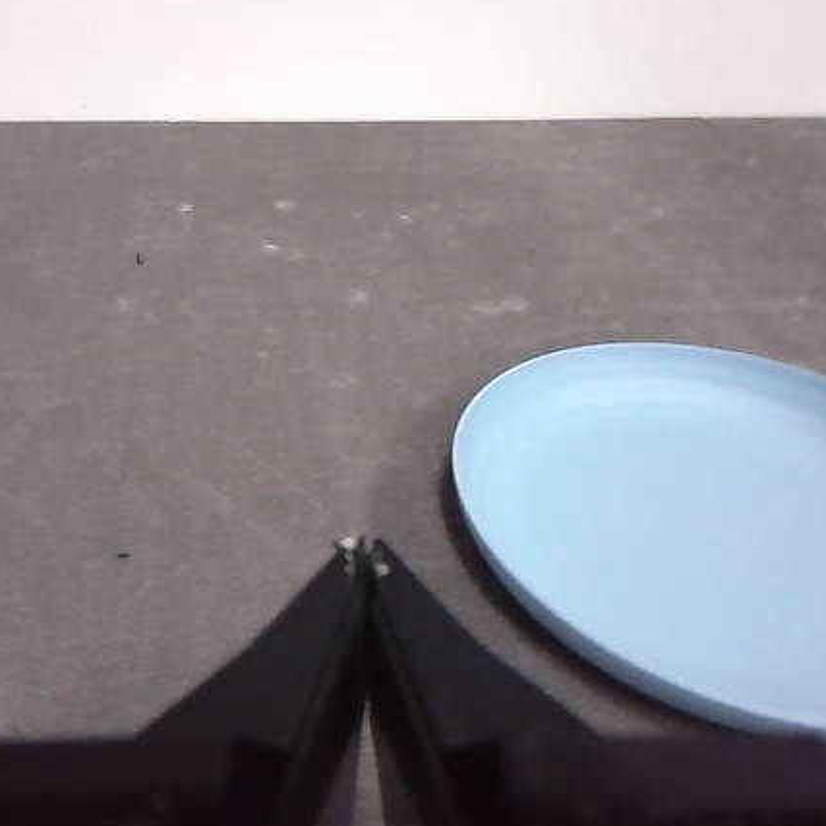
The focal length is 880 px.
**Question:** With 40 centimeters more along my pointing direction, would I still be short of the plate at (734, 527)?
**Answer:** No.

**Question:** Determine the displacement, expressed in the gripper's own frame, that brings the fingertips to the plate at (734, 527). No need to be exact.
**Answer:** Right: 14 centimeters, then down: 9 centimeters, then forward: 18 centimeters.

